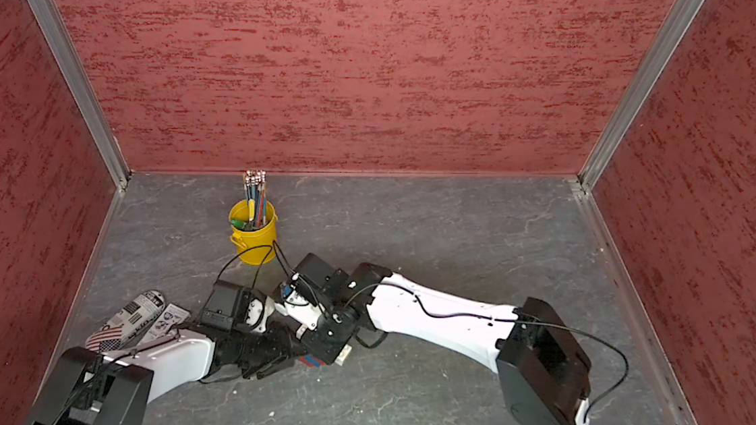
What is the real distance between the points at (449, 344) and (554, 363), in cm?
11.3
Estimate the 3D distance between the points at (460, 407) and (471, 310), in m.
0.40
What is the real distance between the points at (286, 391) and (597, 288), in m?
0.68
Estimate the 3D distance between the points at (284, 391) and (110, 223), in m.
0.63
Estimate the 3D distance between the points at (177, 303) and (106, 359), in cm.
50.1
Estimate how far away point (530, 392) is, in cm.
49.2
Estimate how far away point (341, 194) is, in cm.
120.4
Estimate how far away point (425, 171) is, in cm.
126.3
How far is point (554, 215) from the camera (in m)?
1.17
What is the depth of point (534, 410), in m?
0.51
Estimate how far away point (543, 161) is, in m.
1.24
